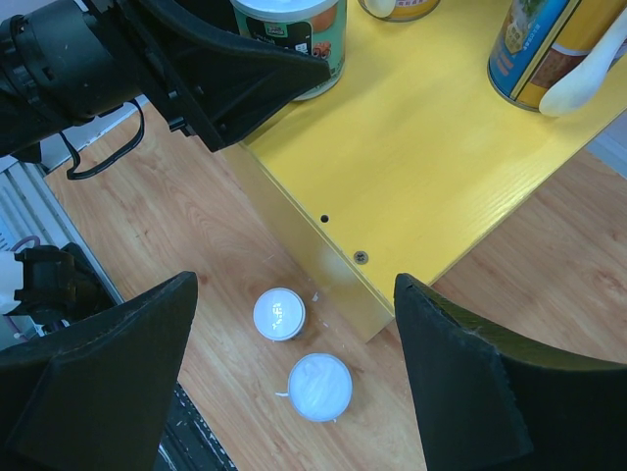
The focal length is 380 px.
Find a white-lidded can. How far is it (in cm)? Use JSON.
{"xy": [279, 314], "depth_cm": 48.6}
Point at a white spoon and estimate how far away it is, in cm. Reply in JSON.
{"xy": [580, 83], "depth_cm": 19.7}
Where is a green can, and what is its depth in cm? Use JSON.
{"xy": [308, 26], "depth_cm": 20.2}
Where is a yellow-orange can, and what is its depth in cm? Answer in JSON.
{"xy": [547, 36], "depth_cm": 19.7}
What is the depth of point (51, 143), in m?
0.698
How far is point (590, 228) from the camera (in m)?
0.562
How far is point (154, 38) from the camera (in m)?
0.169
